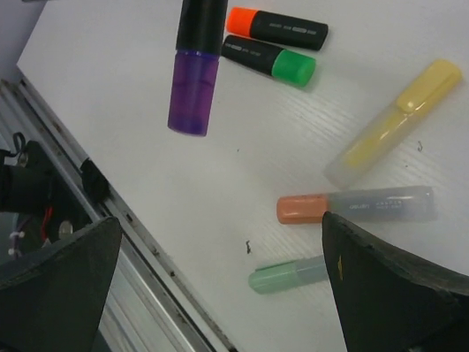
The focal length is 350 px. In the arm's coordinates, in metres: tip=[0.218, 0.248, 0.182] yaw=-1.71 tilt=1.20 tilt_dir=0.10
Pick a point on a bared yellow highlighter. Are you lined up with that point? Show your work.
Bared yellow highlighter: pixel (392, 126)
Going straight down, the gripper lands at: (329, 244)
Offset right in the image ≈ 0.058 m
Offset up in the image ≈ 0.081 m
Image right, in the arm's axes = (cos(yaw), sin(yaw)) = (cos(-1.71), sin(-1.71)) = (-0.139, -0.990)
Image up, in the arm's axes = (-sin(yaw), cos(yaw)) = (0.990, -0.139)
Move = offset right × image right + offset up × image up = 0.058 × (-0.139, -0.990) + 0.081 × (0.990, -0.139) = (0.072, -0.069) m
Target = tip + move = (0.218, 0.248) + (0.072, -0.069) = (0.290, 0.179) m
Distance to move = √(0.072² + (-0.069)²) = 0.100 m
Lined up (within 0.02 m)? 0.100 ≥ 0.02, so no
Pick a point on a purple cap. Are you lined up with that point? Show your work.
Purple cap: pixel (193, 66)
Going straight down, the gripper lands at: (329, 244)
Offset right in the image ≈ 0.011 m (as if seen from straight overhead; perspective puts the point's pixel left of the landing spot)
Offset up in the image ≈ 0.053 m
Image right, in the arm's axes = (cos(yaw), sin(yaw)) = (cos(-1.71), sin(-1.71)) = (-0.139, -0.990)
Image up, in the arm's axes = (-sin(yaw), cos(yaw)) = (0.990, -0.139)
Move = offset right × image right + offset up × image up = 0.011 × (-0.139, -0.990) + 0.053 × (0.990, -0.139) = (0.051, -0.018) m
Target = tip + move = (0.218, 0.248) + (0.051, -0.018) = (0.269, 0.230) m
Distance to move = √(0.051² + (-0.018)²) = 0.054 m
Lined up (within 0.02 m)? 0.054 ≥ 0.02, so no
